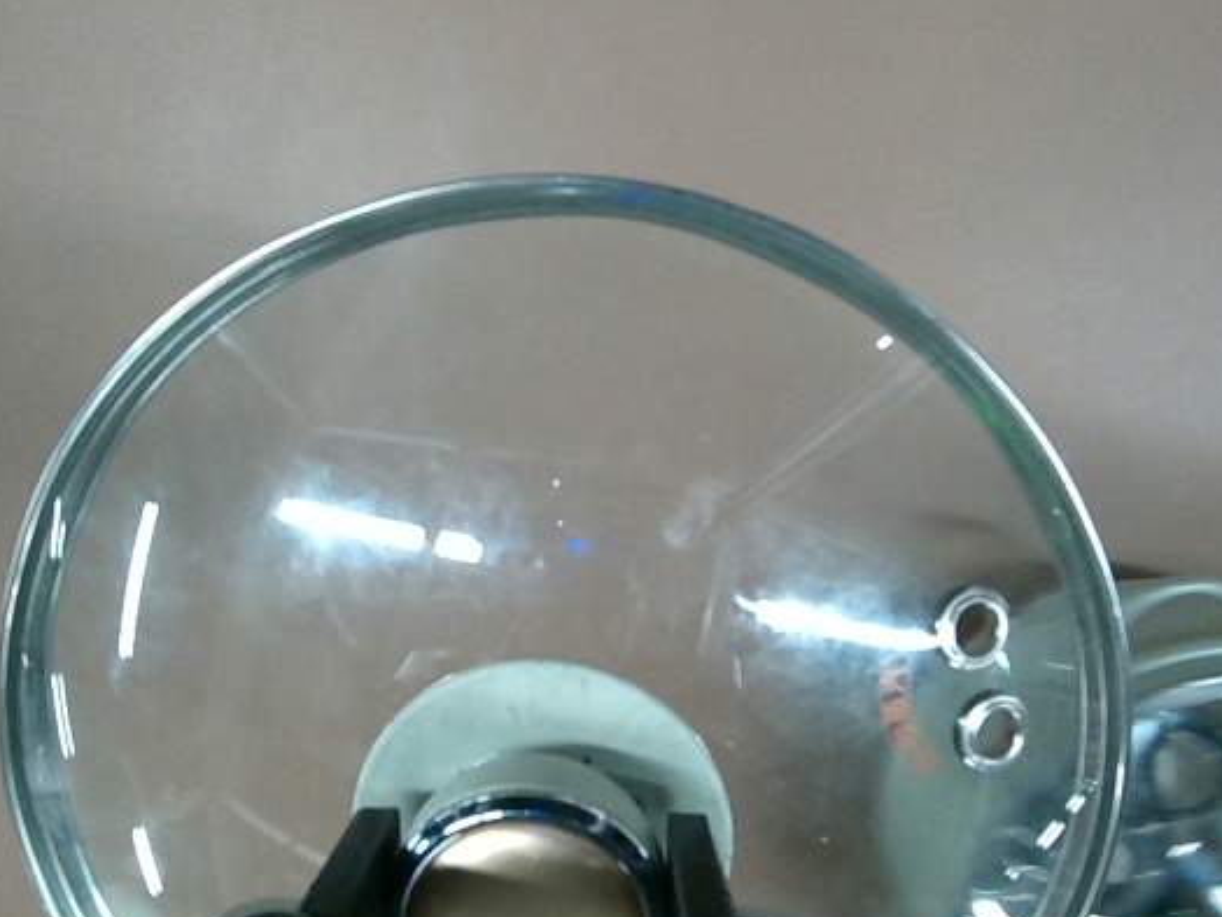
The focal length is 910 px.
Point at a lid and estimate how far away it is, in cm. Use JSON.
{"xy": [318, 544], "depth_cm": 21.3}
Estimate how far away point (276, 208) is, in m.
0.461
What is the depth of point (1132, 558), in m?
0.475
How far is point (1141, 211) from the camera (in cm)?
43.4
